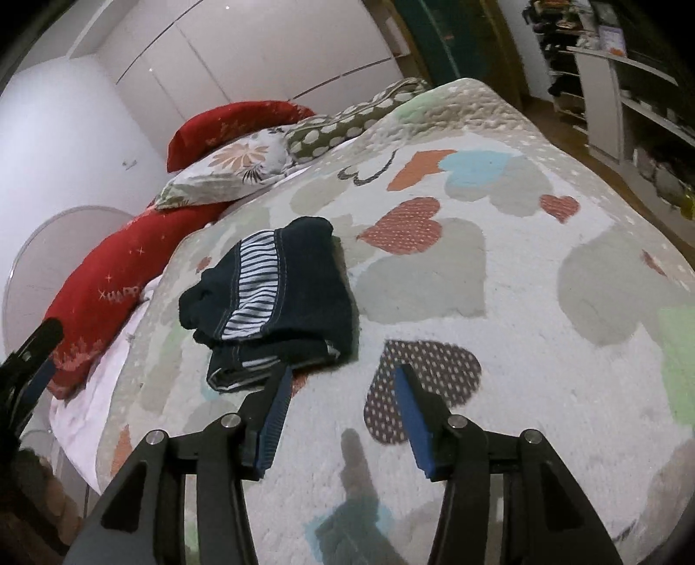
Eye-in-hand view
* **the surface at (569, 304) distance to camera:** 13.2 cm
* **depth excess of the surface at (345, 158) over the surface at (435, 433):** 44.4 cm
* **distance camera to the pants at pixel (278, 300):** 20.8 cm
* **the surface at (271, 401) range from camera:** 8.7 cm
